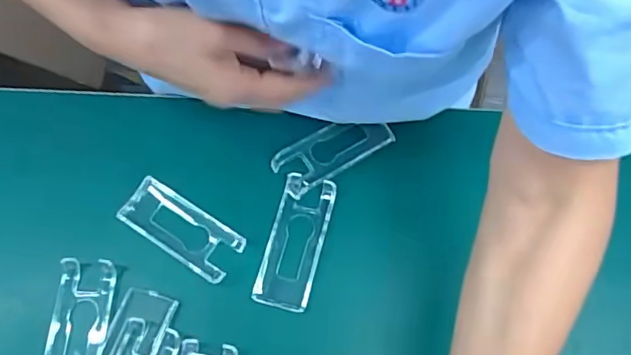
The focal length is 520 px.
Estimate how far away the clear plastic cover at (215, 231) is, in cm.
43.6
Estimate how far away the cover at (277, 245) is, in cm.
43.1
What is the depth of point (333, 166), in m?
0.453
